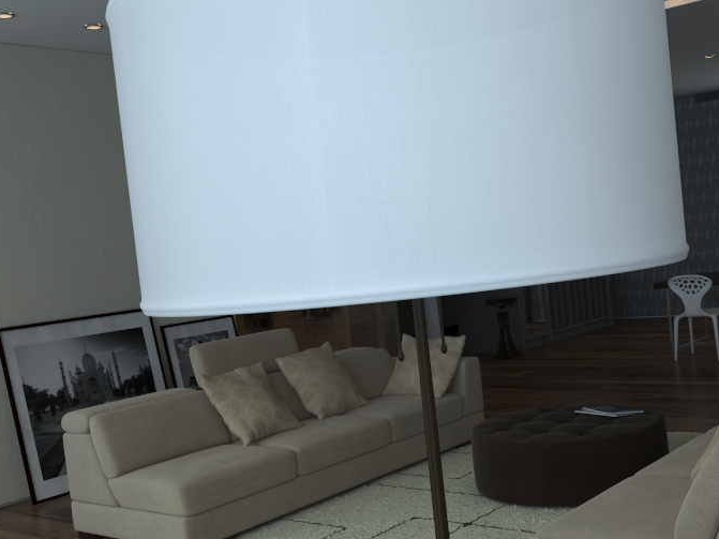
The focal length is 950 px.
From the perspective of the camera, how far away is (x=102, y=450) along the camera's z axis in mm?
4963

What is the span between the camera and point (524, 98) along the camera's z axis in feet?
3.01

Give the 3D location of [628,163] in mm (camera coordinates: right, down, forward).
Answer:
(281, -111, 981)

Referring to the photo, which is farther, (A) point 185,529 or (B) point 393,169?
(A) point 185,529

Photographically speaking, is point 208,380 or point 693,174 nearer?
point 208,380

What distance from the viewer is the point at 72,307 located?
6.69 meters

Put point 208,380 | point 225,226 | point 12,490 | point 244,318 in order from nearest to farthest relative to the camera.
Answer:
point 225,226 → point 208,380 → point 12,490 → point 244,318

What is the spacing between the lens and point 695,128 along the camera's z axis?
1260 cm

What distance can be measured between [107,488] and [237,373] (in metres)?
1.02

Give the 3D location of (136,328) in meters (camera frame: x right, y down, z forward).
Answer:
(-1.61, 0.43, 7.02)

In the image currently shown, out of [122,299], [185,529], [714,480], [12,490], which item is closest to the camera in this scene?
[714,480]

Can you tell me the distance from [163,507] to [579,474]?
204 cm

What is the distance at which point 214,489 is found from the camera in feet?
15.4

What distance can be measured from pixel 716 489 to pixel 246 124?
235 cm

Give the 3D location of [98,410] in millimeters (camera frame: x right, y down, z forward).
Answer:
(-1390, 756, 5154)

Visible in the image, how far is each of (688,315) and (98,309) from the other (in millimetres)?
5435

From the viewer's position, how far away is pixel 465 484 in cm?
531

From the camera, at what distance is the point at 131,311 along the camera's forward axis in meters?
7.01

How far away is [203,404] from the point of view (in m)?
5.46

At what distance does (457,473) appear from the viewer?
5607 mm

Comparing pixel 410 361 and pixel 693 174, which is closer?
pixel 410 361

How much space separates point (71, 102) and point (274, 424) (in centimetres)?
288

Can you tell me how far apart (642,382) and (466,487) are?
3.38 m
